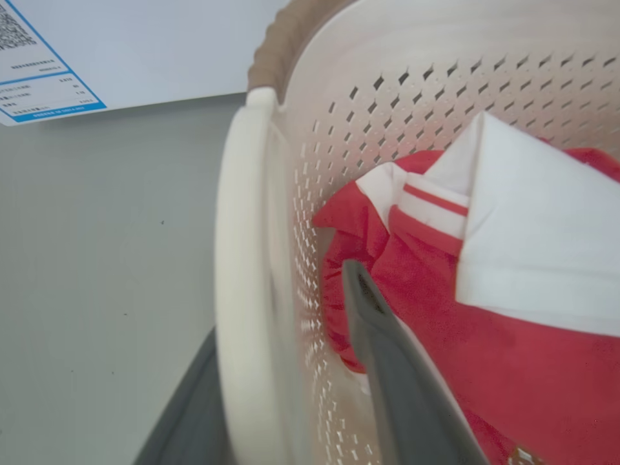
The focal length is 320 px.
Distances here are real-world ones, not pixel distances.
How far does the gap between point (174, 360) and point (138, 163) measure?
0.140 metres

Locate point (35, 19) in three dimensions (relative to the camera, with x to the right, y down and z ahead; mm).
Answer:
(-132, -102, 140)

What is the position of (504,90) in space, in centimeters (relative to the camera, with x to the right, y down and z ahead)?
(10.1, -7.4, 15.8)

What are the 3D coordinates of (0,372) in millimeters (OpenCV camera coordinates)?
(-205, 93, 200)

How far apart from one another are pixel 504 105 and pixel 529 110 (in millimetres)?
20

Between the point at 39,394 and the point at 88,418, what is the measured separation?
3.8 centimetres

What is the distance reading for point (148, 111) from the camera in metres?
0.235

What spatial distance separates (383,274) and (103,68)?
194 mm

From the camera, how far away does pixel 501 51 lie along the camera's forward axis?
142 millimetres

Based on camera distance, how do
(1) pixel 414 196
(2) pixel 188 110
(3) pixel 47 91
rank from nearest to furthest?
(1) pixel 414 196 < (3) pixel 47 91 < (2) pixel 188 110

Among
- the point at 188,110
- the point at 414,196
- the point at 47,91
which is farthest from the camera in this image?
the point at 188,110

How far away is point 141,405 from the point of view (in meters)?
0.195

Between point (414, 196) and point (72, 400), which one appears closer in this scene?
point (414, 196)

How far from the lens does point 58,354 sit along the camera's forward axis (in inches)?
7.96

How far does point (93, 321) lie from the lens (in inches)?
8.13

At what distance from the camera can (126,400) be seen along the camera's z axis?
19.6cm

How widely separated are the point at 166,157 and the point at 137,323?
4.61 inches

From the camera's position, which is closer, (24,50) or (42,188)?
(24,50)

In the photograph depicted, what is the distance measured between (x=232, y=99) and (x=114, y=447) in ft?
0.803

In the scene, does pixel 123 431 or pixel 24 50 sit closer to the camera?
pixel 24 50

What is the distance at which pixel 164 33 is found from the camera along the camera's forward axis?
159 millimetres

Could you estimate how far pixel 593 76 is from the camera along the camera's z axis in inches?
6.23

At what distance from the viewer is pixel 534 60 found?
150mm
